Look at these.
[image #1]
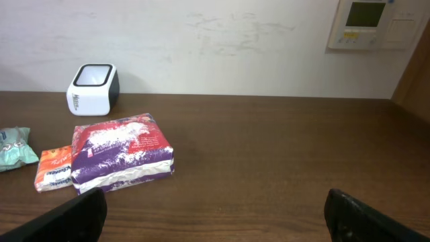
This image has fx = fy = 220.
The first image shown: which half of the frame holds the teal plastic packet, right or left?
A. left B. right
A
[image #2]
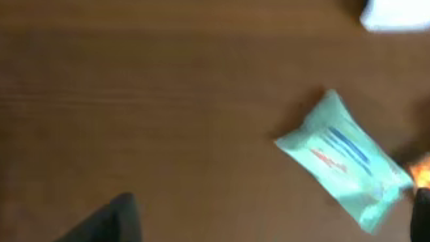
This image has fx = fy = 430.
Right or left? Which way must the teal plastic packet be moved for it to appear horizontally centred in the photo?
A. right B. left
B
